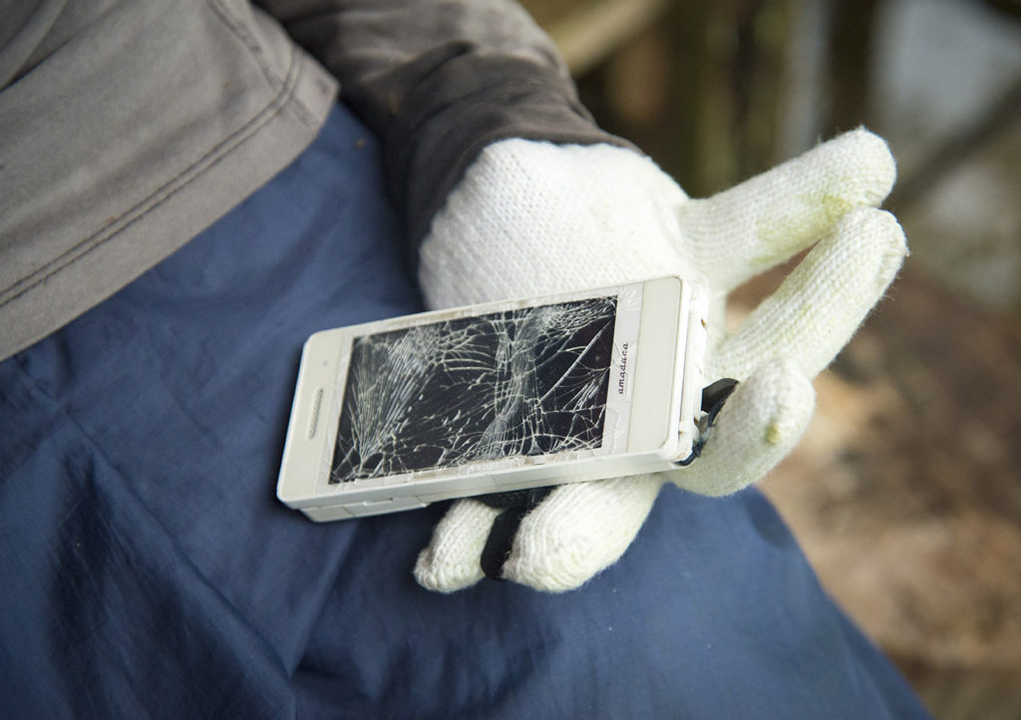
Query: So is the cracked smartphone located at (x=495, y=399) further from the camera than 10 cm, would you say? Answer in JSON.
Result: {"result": true}
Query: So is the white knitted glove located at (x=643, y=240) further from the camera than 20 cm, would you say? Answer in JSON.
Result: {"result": true}
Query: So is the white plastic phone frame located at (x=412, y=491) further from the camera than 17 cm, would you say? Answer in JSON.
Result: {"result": true}
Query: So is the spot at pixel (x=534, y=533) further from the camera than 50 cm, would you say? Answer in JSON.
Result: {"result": false}
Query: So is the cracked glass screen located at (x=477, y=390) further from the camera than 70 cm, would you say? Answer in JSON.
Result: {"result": false}
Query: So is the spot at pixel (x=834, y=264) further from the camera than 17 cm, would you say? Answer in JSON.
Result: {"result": true}
